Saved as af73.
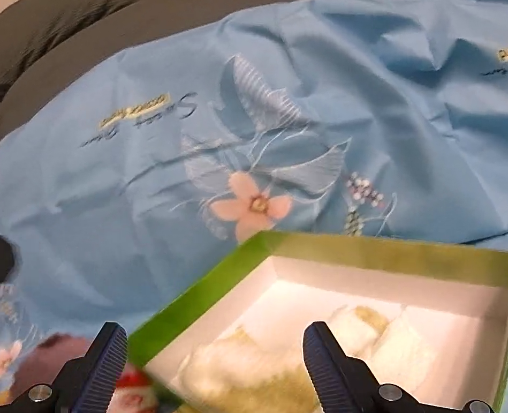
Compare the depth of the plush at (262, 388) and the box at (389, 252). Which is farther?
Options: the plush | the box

the box

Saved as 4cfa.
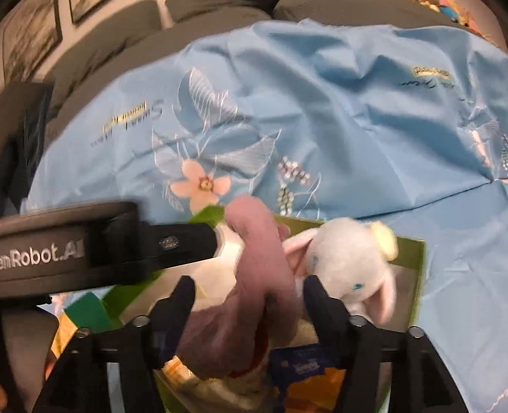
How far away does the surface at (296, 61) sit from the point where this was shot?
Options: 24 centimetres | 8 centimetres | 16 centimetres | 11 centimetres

24 centimetres

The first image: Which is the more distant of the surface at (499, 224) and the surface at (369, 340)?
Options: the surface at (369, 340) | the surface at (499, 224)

the surface at (499, 224)

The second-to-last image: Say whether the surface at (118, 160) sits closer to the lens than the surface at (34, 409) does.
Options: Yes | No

No

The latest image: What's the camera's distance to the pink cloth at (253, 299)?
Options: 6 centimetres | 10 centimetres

10 centimetres

